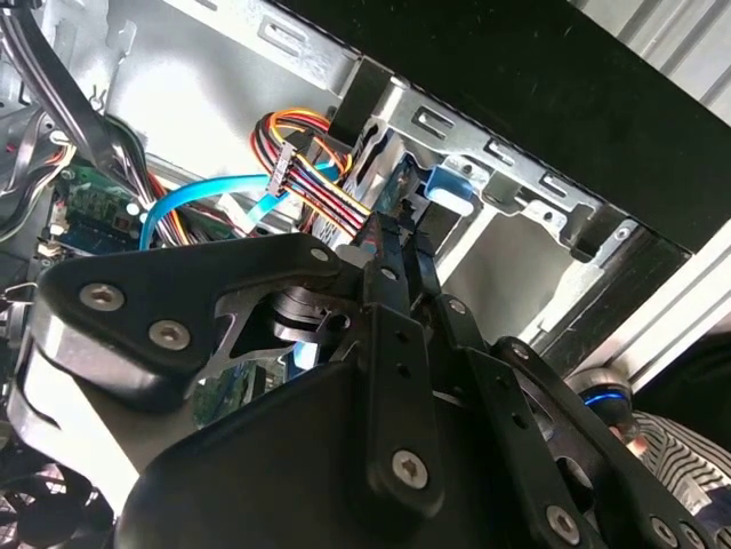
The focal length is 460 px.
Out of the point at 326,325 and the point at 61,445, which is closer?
the point at 61,445

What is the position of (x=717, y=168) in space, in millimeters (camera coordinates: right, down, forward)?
(109, -32, 137)

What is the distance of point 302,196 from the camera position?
0.158 metres

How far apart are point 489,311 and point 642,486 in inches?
6.28

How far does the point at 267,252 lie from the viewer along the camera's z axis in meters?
0.102

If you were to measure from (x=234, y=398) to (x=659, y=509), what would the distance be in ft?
1.023

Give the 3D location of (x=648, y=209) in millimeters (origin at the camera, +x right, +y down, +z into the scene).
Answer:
(91, -20, 143)

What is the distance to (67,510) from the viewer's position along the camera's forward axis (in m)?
0.329

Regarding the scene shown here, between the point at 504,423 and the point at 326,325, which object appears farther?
the point at 326,325

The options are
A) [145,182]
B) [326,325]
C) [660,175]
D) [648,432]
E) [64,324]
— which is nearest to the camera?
[64,324]

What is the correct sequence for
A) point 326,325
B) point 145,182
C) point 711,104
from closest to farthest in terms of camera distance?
point 326,325 < point 145,182 < point 711,104

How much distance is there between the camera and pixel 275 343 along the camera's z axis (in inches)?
4.13

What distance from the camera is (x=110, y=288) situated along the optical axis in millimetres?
73

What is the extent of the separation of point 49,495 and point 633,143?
0.422 meters

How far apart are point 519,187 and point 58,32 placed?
0.213m

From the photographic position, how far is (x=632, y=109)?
0.126 meters

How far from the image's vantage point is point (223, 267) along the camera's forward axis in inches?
3.56

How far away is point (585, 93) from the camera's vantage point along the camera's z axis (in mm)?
123

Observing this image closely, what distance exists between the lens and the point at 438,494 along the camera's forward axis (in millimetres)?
62

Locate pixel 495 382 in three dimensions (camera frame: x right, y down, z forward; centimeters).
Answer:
(2.7, 2.3, 9.3)

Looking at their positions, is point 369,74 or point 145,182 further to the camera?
point 145,182

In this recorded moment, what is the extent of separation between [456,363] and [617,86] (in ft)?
0.290

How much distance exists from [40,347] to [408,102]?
10.3cm
